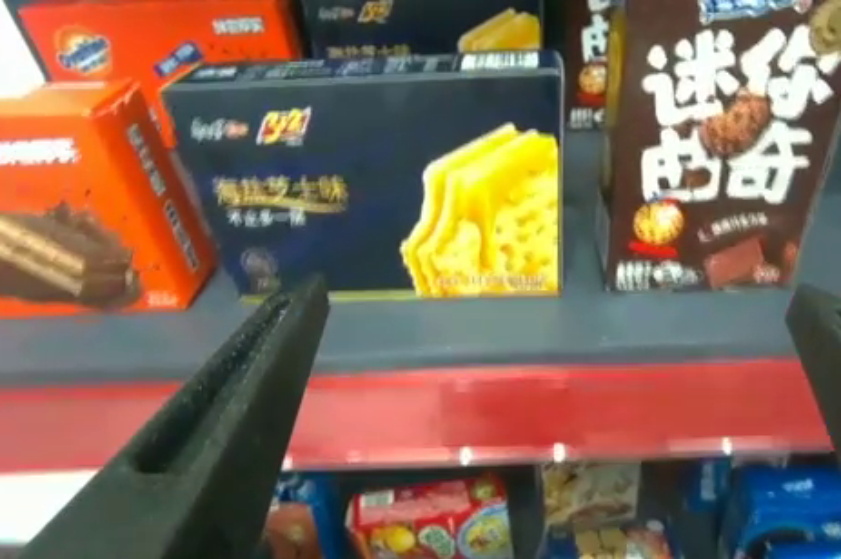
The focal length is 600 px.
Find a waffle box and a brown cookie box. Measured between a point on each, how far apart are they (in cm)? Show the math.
Waffle box: pixel (375, 164), depth ≈ 25.1 cm
Brown cookie box: pixel (725, 91), depth ≈ 22.9 cm
Gap across the image ≈ 14.2 cm
Depth gap = 25.1 − 22.9 = 2.2 cm
Straight-line distance = √(gap across the image² + depth gap²) = √(14.2² + 2.2²) = 14.4 cm
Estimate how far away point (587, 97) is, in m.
0.434
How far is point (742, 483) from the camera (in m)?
0.550
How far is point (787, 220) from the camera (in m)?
0.268
